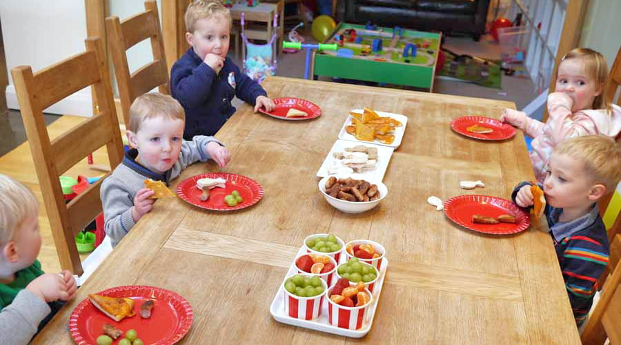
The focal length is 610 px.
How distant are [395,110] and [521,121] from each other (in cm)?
46

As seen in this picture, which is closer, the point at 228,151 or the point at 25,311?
the point at 25,311

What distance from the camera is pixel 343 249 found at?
1.30 metres

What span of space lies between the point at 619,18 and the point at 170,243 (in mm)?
2994

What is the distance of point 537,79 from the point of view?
17.6 ft

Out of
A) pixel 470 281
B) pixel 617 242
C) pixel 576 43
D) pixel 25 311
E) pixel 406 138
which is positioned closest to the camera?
pixel 25 311

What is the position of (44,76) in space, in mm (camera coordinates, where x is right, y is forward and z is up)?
(-717, 1656, 260)

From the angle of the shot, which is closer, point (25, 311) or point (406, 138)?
point (25, 311)

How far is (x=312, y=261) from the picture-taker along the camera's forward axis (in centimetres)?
124

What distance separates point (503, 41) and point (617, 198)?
479cm

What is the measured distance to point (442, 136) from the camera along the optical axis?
212 cm

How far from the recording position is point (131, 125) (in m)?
1.70

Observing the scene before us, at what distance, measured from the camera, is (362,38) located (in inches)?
210

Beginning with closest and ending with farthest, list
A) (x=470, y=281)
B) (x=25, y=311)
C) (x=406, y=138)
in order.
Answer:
1. (x=25, y=311)
2. (x=470, y=281)
3. (x=406, y=138)

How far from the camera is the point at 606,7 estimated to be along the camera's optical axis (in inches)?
144

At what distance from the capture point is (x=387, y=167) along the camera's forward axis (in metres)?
1.86

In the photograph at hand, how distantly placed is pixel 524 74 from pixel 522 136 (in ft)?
12.7

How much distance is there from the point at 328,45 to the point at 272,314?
2.02 meters

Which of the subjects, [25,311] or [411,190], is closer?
[25,311]

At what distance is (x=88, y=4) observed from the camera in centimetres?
364

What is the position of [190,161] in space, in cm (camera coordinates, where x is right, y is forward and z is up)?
(-35, 180, 3)

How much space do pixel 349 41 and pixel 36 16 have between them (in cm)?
243

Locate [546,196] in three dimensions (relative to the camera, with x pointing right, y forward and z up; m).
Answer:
(0.63, 1.65, -0.06)
